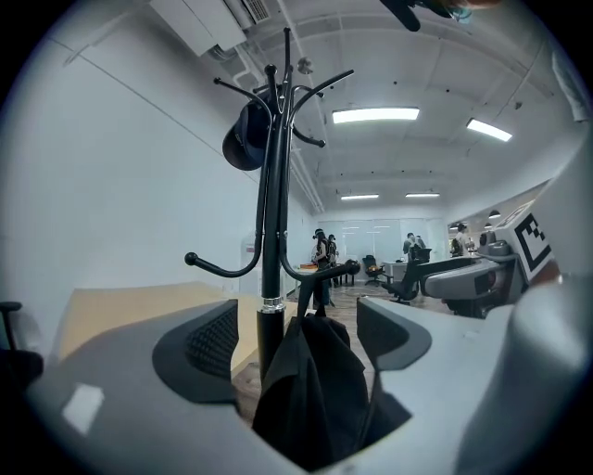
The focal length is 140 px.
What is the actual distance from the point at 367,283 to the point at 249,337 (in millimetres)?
4325

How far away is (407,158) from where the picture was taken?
9.623 ft

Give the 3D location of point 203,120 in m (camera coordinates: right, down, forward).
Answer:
(-0.982, -1.191, 1.041)

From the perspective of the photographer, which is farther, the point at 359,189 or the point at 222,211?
the point at 359,189

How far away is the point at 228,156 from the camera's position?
299 mm

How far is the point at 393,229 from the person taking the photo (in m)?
4.16

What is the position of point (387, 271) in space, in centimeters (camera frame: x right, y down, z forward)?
(265.5, 109.0, 365.7)

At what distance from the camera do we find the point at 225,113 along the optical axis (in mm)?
1298

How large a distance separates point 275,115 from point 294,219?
3.25m

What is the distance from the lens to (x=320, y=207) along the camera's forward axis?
15.403ft

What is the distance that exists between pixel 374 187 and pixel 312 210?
2381 mm

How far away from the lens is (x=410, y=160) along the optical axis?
2950mm

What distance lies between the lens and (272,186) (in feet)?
0.79

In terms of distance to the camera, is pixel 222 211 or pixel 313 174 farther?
pixel 313 174

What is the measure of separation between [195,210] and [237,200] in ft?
2.04

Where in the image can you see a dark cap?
(244,140)

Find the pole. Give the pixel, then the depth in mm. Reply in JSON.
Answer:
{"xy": [270, 233], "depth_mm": 230}

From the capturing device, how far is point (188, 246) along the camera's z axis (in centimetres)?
104.4

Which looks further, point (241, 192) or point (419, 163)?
point (419, 163)

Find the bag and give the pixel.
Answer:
(310, 391)
